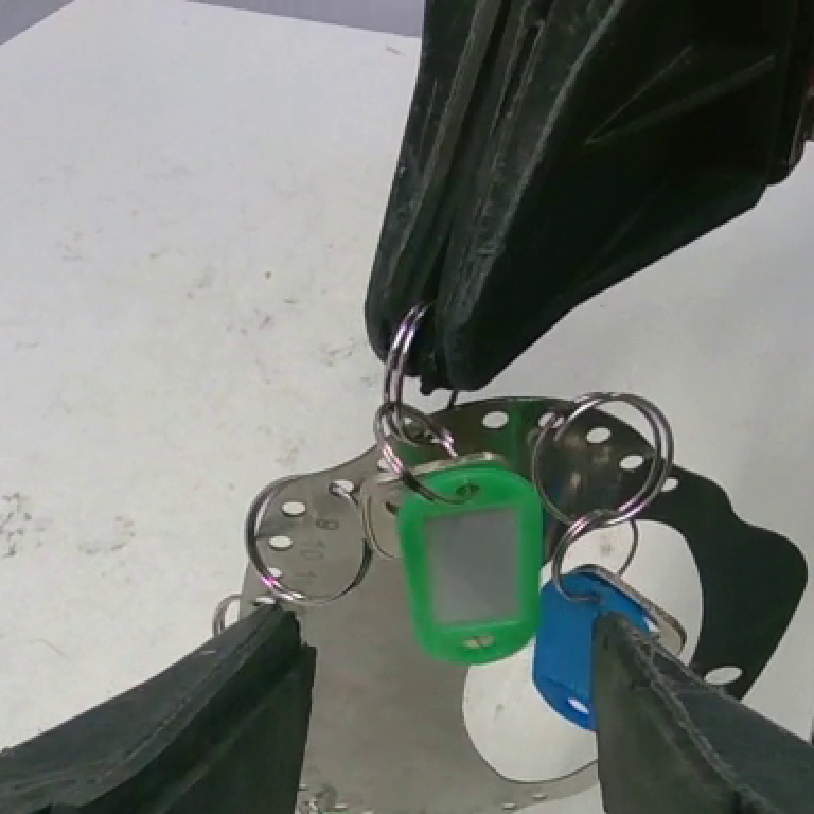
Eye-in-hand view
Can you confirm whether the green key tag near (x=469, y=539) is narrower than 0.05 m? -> Yes.
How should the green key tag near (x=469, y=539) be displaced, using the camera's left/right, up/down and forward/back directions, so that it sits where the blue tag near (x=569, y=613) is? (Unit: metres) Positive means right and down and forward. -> +0.016, +0.012, +0.011
